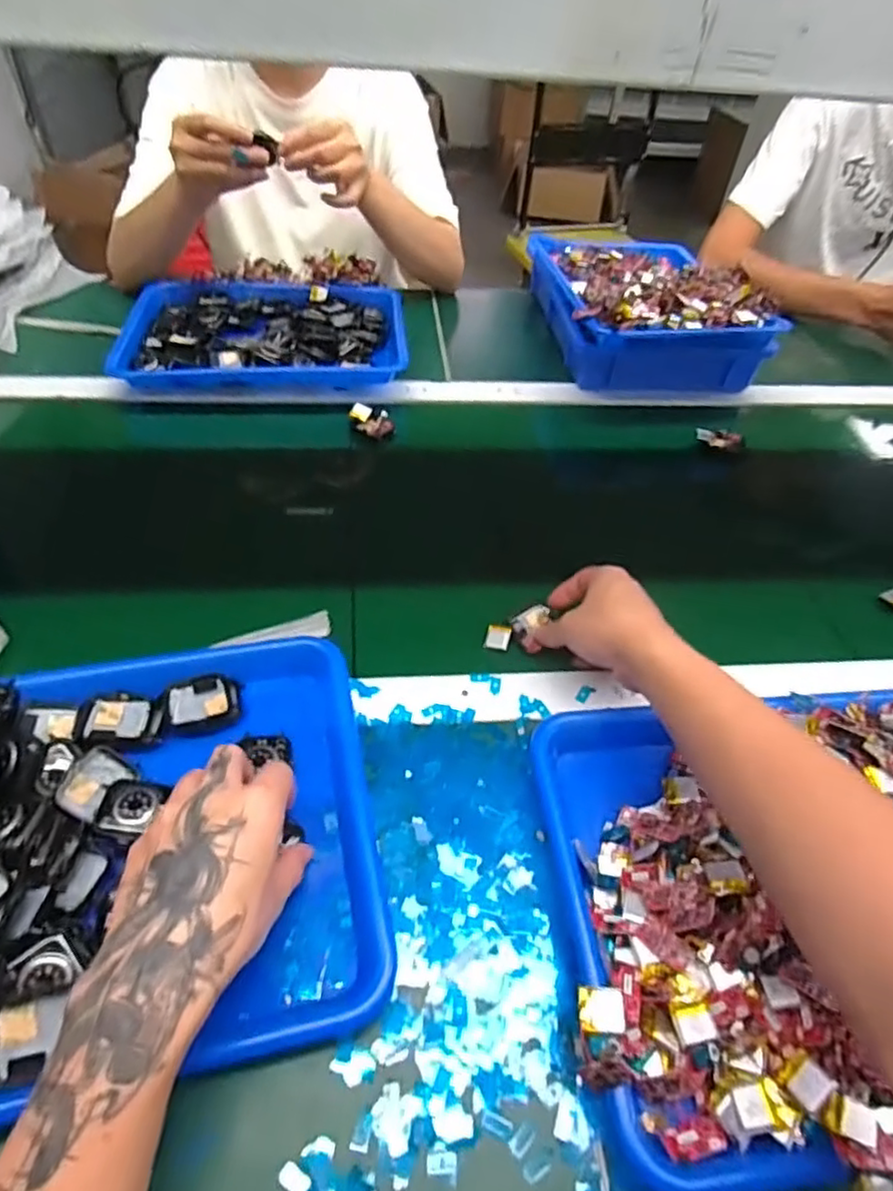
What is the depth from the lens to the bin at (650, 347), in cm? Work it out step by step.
Opposite edges: (537, 304), (789, 323)
Physical size across the view ≈ 33.2 cm
Size in the image = √((789 − 537)² + (323 − 304)²) = 253 px
Focal length ≈ 650 px
Depth = focal length × physical size ÷ size in the image = 650 × 33.2 ÷ 253 = 85.3 cm
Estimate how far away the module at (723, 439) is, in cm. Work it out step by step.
Opposite edges: (695, 439), (744, 443)
Physical size across the view ≈ 5.6 cm
Size in the image = √((744 − 695)² + (443 − 439)²) = 49 px
Depth = focal length × physical size ÷ size in the image = 650 × 5.6 ÷ 49 = 74.3 cm
